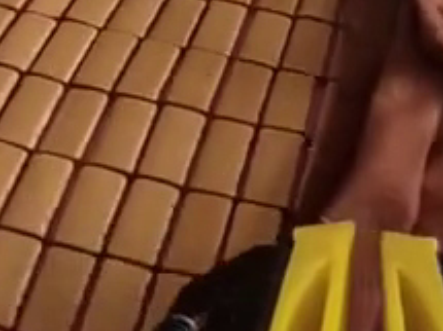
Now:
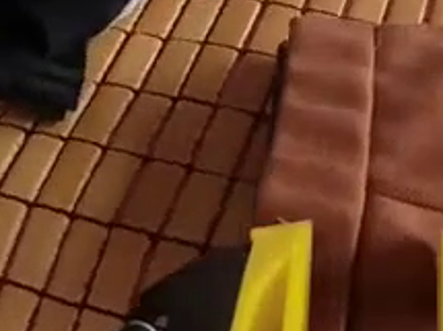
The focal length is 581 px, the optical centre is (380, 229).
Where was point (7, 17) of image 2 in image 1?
out of view
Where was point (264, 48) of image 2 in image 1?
out of view
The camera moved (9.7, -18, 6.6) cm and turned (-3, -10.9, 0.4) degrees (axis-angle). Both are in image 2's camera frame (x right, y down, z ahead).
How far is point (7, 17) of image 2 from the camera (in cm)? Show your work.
In image 1: out of view, so can't triangulate
Depth by eye ≈ 21.3 cm
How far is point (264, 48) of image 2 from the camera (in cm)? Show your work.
In image 1: out of view, so can't triangulate
Depth by eye ≈ 31.6 cm
